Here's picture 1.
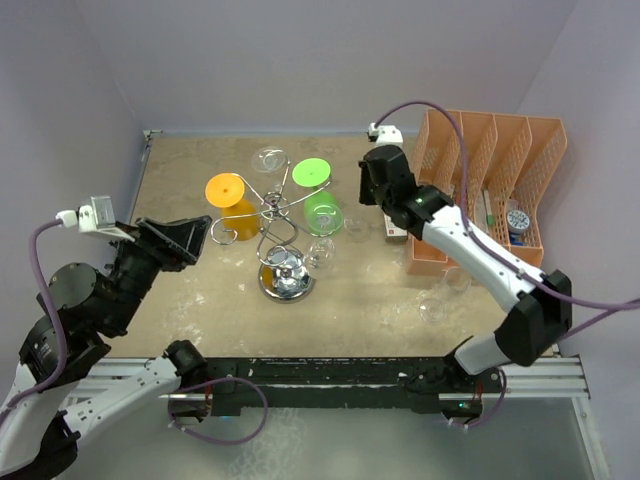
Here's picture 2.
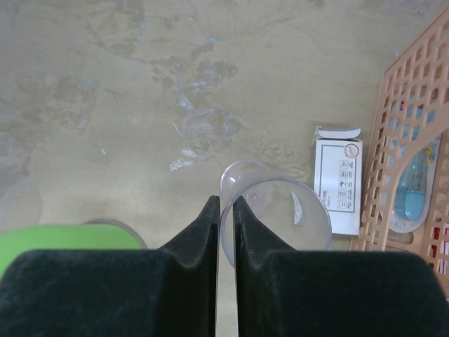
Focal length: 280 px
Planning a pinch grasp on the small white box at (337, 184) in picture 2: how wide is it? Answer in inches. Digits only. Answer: 2.1
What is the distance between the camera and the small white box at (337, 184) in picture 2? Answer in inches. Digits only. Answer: 12.7
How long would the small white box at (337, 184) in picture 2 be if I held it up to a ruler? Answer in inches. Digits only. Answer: 4.4
